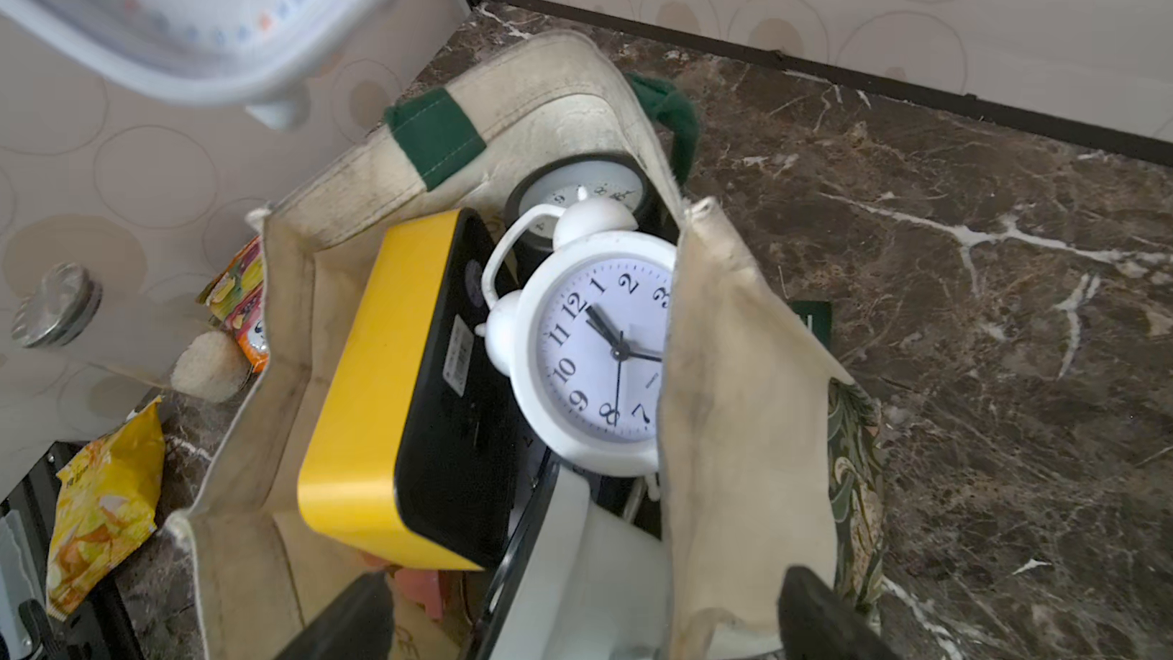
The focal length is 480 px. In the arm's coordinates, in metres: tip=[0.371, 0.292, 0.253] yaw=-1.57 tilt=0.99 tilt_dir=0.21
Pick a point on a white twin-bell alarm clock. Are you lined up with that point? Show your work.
White twin-bell alarm clock: at (597, 349)
Spot straight below the gripper: (638, 598)
Offset right in the picture ≈ -0.015 m
Offset up in the picture ≈ 0.080 m
Picture right, in the arm's axes = (cos(yaw), sin(yaw)) = (cos(-1.57), sin(-1.57)) = (0.001, -1.000)
Picture up, in the arm's axes = (-sin(yaw), cos(yaw)) = (1.000, 0.001)
Move = offset right × picture right + offset up × picture up = -0.015 × (0.001, -1.000) + 0.080 × (1.000, 0.001) = (0.080, 0.015) m
New position = tip + move = (0.371, 0.292) + (0.080, 0.015) = (0.451, 0.307) m
Length of the move = √(0.080² + 0.015²) = 0.081 m
Lined up (within 0.02 m)? 0.081 ≥ 0.02, so no
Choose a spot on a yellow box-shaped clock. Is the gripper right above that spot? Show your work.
Yellow box-shaped clock: at (364, 402)
Spot straight below the gripper: (638, 598)
Offset right in the picture ≈ -0.100 m
Offset up in the picture ≈ 0.059 m
Picture right, in the arm's axes = (cos(yaw), sin(yaw)) = (cos(-1.57), sin(-1.57)) = (0.001, -1.000)
Picture up, in the arm's axes = (-sin(yaw), cos(yaw)) = (1.000, 0.001)
Move = offset right × picture right + offset up × picture up = -0.100 × (0.001, -1.000) + 0.059 × (1.000, 0.001) = (0.059, 0.100) m
New position = tip + move = (0.371, 0.292) + (0.059, 0.100) = (0.430, 0.392) m
Length of the move = √(0.059² + 0.100²) = 0.116 m
Lined up (within 0.02 m)? 0.116 ≥ 0.02, so no
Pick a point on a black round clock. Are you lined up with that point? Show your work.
Black round clock: at (551, 184)
Spot straight below the gripper: (638, 598)
Offset right in the picture ≈ -0.047 m
Offset up in the picture ≈ 0.187 m
Picture right, in the arm's axes = (cos(yaw), sin(yaw)) = (cos(-1.57), sin(-1.57)) = (0.001, -1.000)
Picture up, in the arm's axes = (-sin(yaw), cos(yaw)) = (1.000, 0.001)
Move = offset right × picture right + offset up × picture up = -0.047 × (0.001, -1.000) + 0.187 × (1.000, 0.001) = (0.187, 0.047) m
New position = tip + move = (0.371, 0.292) + (0.187, 0.047) = (0.558, 0.339) m
Length of the move = √(0.187² + 0.047²) = 0.193 m
Lined up (within 0.02 m)? 0.193 ≥ 0.02, so no
